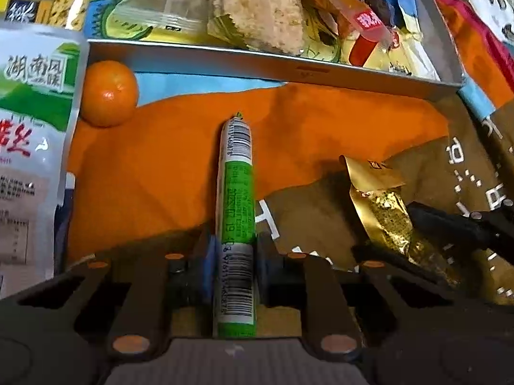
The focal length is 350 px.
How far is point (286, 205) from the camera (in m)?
0.18
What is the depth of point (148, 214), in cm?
15.8
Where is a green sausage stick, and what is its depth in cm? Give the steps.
Location: (235, 231)
Edge pixels: (215, 226), (255, 226)
Size in pixels = 255 - 215 = 40 px
Physical size ≈ 1.7 cm
Depth = focal length · physical size / size in pixels = 350 · 1.7 / 40 = 14.9 cm
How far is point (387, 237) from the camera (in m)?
0.18
